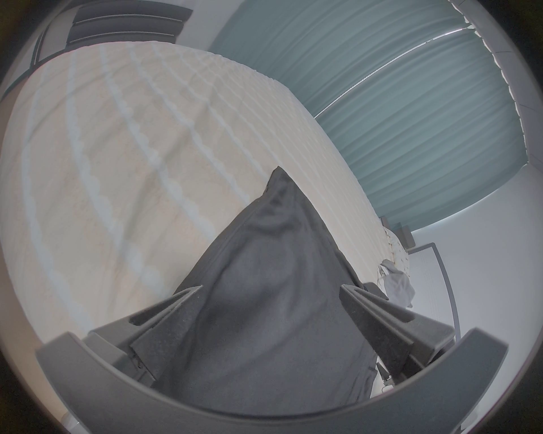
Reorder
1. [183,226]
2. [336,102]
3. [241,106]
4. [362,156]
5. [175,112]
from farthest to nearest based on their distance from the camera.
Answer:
[362,156] → [336,102] → [241,106] → [175,112] → [183,226]

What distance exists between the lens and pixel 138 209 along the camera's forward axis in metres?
0.110

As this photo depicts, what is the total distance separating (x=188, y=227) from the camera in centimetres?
14.1

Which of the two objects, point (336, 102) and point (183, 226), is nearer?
point (183, 226)

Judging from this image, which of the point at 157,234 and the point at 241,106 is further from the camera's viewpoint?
the point at 241,106

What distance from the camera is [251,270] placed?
0.168 metres

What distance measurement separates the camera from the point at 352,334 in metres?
0.253

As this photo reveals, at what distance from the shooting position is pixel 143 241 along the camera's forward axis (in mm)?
106

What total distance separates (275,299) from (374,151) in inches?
62.35

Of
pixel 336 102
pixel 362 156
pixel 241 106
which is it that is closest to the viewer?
pixel 241 106

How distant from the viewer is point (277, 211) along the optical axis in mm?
235

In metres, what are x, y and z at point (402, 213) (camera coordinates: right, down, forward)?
(1.516, -0.041, 1.333)

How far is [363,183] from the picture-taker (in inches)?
54.54

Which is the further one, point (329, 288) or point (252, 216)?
point (329, 288)

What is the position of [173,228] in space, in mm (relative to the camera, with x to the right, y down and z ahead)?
(-97, 11, 130)

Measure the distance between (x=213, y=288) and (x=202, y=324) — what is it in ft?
0.120

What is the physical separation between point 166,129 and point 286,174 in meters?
0.218

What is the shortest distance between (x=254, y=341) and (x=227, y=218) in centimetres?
14.7

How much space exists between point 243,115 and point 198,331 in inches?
15.43

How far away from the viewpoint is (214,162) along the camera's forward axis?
0.193 m

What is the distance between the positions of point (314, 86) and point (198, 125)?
146.8 centimetres

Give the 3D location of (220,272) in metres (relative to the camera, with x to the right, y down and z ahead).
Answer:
(-0.053, 0.058, 0.143)

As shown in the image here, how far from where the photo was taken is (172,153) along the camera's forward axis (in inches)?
6.02
